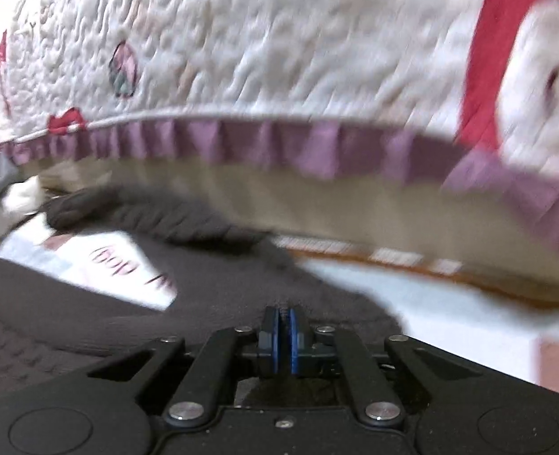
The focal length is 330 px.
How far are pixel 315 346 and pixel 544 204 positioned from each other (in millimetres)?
153

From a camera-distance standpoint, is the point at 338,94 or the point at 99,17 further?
the point at 99,17

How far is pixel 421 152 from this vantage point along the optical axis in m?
0.216

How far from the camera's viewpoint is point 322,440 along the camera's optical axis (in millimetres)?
50

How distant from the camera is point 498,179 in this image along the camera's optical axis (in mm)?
157

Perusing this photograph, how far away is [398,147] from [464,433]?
21.0cm

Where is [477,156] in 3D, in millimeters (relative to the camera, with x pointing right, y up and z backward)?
(117, 43, -170)

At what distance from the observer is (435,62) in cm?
18.0

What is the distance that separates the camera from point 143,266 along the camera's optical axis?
1.100 feet

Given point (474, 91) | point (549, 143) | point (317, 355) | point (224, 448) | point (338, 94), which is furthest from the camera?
point (338, 94)

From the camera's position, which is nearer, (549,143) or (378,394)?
(378,394)

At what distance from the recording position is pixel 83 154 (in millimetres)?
449

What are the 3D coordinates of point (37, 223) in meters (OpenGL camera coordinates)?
(-0.440, 0.012, -0.492)

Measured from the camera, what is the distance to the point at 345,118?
236mm

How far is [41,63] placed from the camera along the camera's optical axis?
0.398 meters

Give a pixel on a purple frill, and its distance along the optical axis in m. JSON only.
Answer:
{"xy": [288, 144], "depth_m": 0.273}

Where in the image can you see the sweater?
(198, 287)

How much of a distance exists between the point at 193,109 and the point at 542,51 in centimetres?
28.8

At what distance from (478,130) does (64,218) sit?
499mm
